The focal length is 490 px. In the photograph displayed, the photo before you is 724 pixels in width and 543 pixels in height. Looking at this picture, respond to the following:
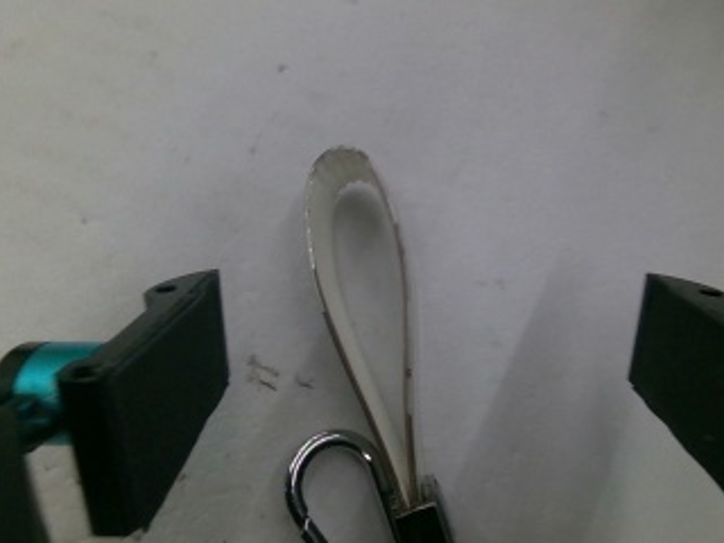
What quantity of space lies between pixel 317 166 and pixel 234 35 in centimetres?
4.9

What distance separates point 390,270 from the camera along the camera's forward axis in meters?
0.122

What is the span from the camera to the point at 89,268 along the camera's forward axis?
0.394ft

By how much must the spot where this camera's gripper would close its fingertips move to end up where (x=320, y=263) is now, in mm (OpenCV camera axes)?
(-24, -9, 9)

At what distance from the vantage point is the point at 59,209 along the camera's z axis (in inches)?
4.89

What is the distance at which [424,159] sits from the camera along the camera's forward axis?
13.2cm

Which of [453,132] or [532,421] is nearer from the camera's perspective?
[532,421]

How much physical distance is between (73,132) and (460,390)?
0.119m

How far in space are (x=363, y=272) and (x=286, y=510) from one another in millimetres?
56

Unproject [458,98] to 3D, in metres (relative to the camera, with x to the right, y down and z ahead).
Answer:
(0.027, -0.049, 0.138)

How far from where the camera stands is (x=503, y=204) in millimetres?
129

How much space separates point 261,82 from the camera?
0.137 metres

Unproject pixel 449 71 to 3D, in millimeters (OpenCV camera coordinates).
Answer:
(25, -58, 141)

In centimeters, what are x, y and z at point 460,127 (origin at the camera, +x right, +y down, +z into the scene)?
(2.7, -4.0, 13.5)

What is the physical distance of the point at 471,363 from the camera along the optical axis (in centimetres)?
11.6

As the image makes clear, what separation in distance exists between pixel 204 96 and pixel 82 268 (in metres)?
0.055

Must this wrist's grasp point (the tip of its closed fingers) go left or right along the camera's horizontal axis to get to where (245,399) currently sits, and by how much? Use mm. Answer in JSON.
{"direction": "left", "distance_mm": 40}

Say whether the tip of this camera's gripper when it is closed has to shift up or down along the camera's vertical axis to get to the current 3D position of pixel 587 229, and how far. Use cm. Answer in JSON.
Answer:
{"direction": "up", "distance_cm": 1.9}

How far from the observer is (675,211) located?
130mm

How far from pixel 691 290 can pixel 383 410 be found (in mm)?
66

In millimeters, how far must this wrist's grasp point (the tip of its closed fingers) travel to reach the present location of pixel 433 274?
12

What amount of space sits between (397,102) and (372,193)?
0.029 meters

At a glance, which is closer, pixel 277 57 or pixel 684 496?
pixel 684 496

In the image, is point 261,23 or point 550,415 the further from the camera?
point 261,23

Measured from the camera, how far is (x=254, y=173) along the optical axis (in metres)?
0.129
